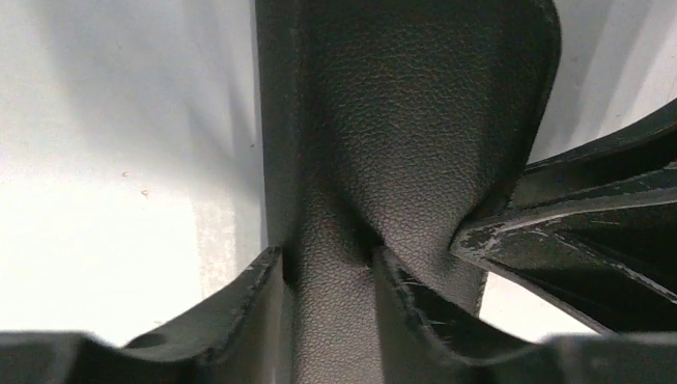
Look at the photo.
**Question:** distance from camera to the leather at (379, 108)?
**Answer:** 13.1 cm

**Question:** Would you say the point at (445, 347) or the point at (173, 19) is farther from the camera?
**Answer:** the point at (173, 19)

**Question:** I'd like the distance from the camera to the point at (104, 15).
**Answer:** 11.2 cm

